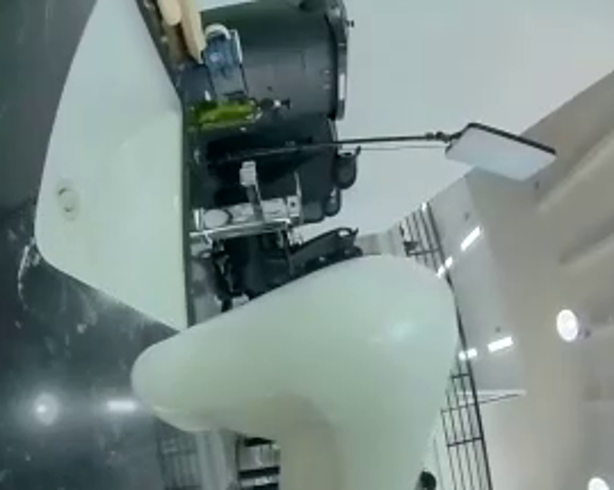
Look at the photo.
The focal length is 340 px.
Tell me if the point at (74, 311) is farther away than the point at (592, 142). no
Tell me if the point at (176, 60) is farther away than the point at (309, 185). no
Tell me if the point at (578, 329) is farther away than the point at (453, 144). yes
